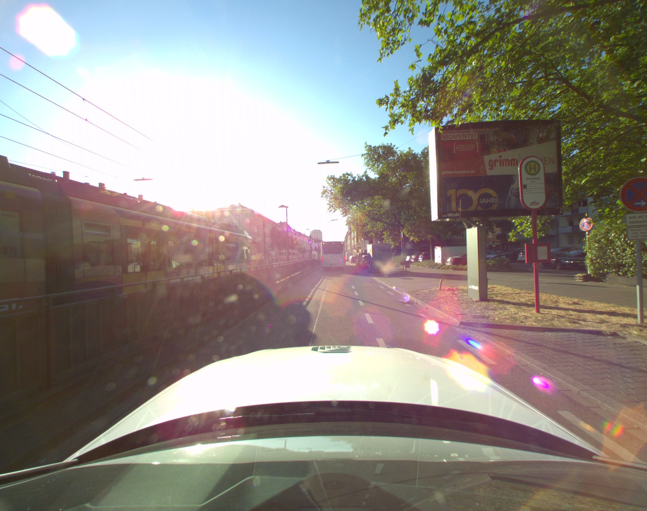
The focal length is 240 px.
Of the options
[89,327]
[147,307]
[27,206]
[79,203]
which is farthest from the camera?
[79,203]

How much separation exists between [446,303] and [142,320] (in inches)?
282

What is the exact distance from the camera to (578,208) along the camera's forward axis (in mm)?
37155

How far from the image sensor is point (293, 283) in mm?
13007

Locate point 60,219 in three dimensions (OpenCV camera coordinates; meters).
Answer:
(-5.47, -0.69, 4.94)

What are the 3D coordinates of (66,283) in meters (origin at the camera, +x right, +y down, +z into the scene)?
(-5.36, 0.59, 4.96)

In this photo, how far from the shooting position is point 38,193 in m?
4.67

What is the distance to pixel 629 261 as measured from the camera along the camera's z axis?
8624 mm

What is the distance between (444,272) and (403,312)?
12.9m

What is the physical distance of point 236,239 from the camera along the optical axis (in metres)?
13.5

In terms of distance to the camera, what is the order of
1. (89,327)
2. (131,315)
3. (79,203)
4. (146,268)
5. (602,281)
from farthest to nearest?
(602,281) > (146,268) > (79,203) > (131,315) > (89,327)

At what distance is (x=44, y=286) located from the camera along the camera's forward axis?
4.64 meters

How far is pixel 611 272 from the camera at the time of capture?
951 cm

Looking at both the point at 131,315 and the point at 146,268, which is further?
the point at 146,268

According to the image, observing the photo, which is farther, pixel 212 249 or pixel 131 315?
pixel 212 249

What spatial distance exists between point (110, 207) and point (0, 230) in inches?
85.2

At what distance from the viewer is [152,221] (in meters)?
7.42

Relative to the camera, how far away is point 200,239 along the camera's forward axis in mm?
9988

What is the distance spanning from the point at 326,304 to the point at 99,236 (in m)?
5.99

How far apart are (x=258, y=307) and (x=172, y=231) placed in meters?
4.11

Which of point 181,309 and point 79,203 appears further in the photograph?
point 79,203

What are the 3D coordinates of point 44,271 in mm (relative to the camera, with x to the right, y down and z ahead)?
(-5423, 321, 4629)

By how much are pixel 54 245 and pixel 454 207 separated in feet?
32.2
